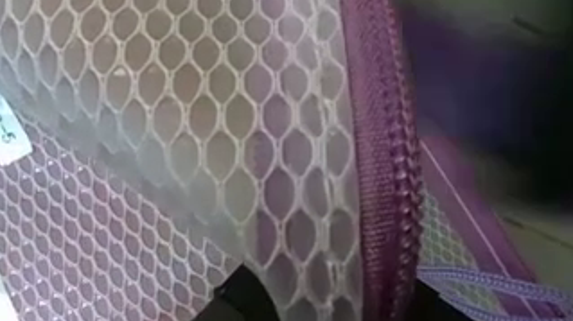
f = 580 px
What distance is pixel (15, 151) from the camera at?
A) 31.2 inches
B) 18.6 inches
C) 11.1 inches
D) 6.7 inches
D

Depth of pixel (564, 190) minus depth of pixel (31, 271)?
A) 14.1 inches
B) 7.9 inches
C) 4.4 inches
D) 25.3 inches
C

How far away from the viewer does pixel (126, 268) sit?
A) 12.7 inches
B) 3.4 inches
C) 1.7 inches
D) 6.6 inches
D

